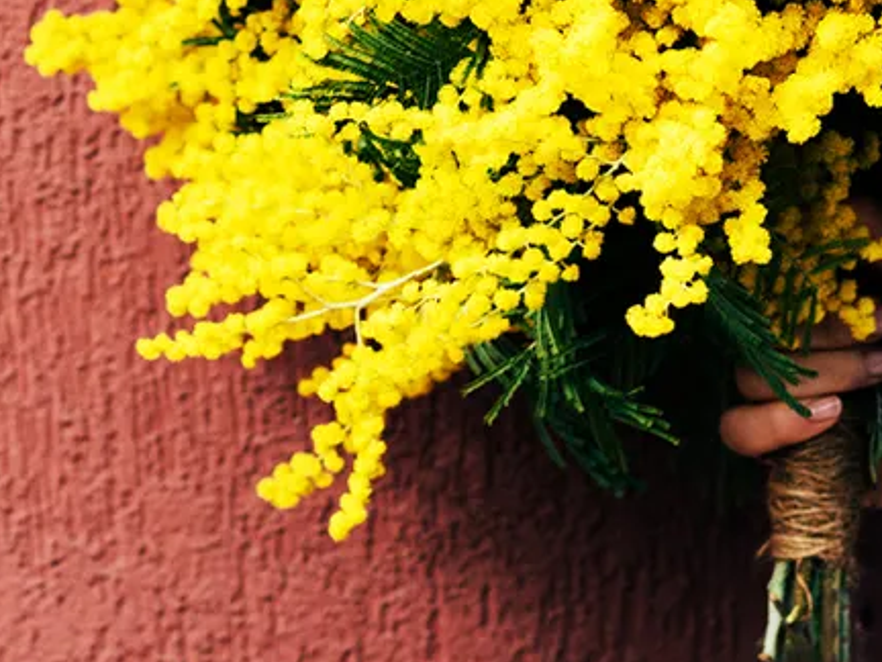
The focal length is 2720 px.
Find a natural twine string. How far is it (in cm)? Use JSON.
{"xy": [819, 497], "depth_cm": 95.8}
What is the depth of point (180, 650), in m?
1.124
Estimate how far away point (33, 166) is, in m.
1.109
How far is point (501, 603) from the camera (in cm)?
111.3
